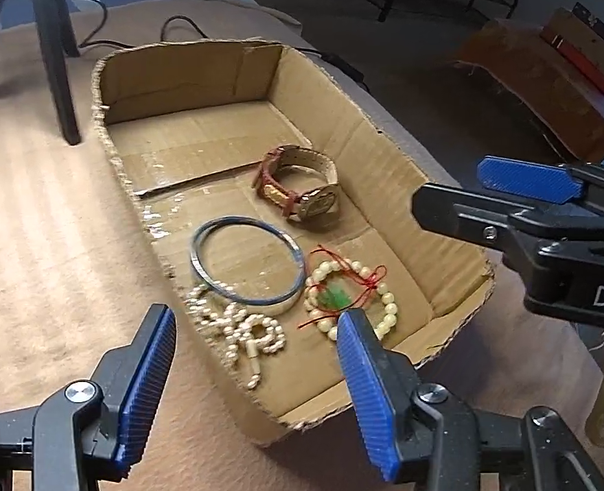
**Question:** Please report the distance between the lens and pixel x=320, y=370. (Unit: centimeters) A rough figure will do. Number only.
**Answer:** 22

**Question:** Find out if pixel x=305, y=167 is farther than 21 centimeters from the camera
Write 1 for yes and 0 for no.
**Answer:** 1

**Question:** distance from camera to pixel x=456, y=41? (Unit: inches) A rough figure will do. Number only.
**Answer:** 69

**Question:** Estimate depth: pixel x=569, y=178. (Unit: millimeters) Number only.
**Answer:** 165

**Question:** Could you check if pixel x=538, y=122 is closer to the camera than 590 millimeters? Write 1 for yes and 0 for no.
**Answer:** 0

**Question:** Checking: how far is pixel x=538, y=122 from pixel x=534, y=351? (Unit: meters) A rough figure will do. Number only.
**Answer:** 1.37

